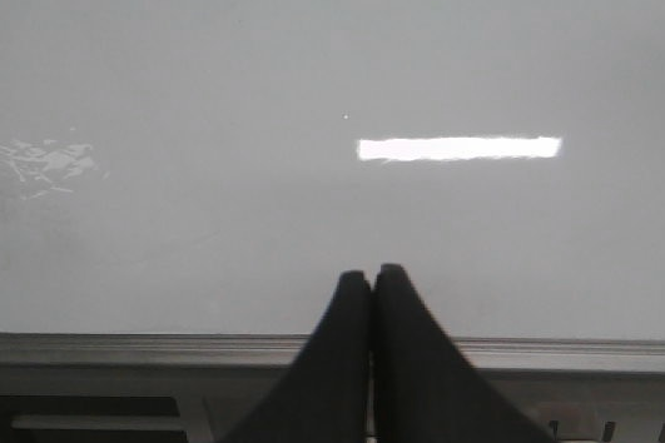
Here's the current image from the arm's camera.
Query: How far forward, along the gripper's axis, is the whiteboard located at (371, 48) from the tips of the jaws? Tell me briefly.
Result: 10.4 inches in the pointing direction.
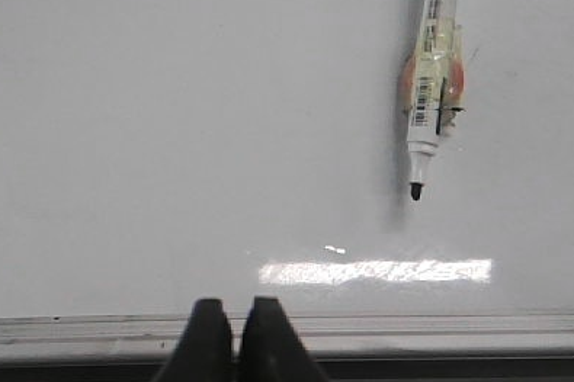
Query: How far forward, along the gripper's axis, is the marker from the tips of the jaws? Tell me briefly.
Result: 9.1 inches in the pointing direction.
